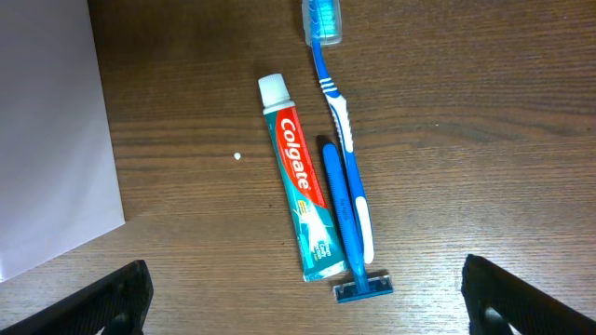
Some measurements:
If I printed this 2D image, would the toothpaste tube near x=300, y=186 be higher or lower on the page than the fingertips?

Higher.

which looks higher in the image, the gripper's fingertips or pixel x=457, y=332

The gripper's fingertips.

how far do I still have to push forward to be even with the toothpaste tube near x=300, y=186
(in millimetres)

Around 105 mm.

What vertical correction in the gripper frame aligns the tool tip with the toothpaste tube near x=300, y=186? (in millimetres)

24 mm down.

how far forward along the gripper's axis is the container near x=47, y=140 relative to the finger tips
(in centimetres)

Around 8.6 cm.

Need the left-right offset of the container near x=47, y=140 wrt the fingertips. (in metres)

0.140 m to the left.

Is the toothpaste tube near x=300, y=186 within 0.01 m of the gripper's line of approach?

Nope.

